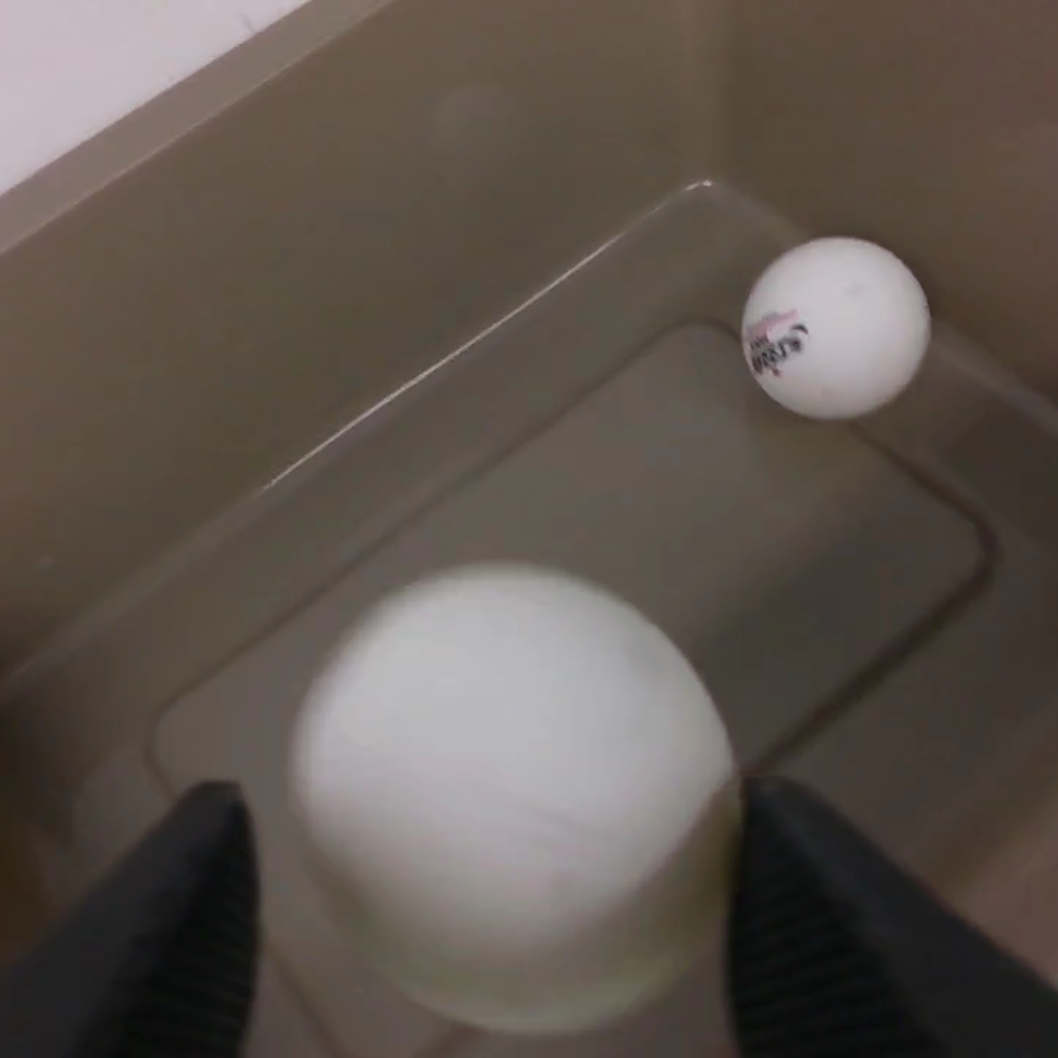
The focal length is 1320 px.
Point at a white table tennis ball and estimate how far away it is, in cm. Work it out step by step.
Location: (512, 747)
Endpoints: (325, 889), (713, 708)
Size in pixels = sqrt((713 - 325)^2 + (889 - 708)^2) = 428 px
Actual size: about 3.8 cm
Depth = focal length * actual size / size in pixels = 1320 * 3.8 / 428 = 11.7 cm
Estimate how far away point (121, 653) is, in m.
0.330
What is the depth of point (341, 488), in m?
0.349
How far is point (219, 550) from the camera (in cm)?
34.3
